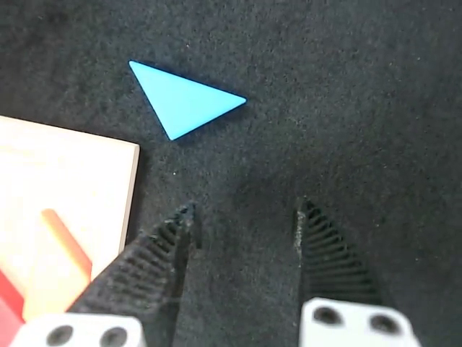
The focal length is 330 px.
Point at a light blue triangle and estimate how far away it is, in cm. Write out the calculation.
Location: (183, 100)
Endpoints: (168, 137), (188, 79)
Apparent size = √((188 − 168)² + (137 − 79)²) = 61 px
Real size ≈ 2.4 cm
Distance = focal length × real size / apparent size = 330 × 2.4 / 61 = 13.0 cm
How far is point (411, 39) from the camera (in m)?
0.137
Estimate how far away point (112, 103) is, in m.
0.138
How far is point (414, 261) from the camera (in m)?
0.150
